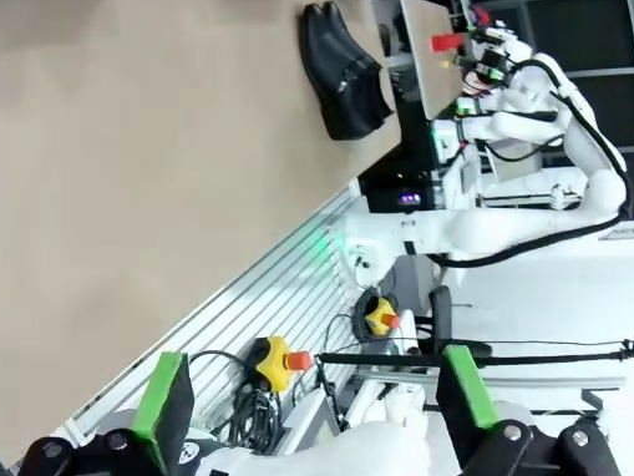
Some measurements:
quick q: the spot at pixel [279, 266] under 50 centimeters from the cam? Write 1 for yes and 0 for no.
0
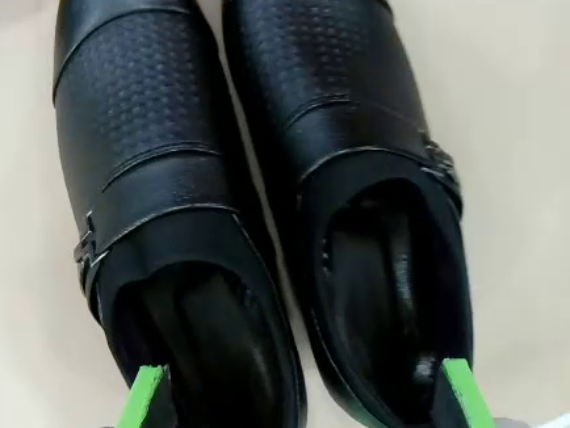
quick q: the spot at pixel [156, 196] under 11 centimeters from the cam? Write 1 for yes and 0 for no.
0
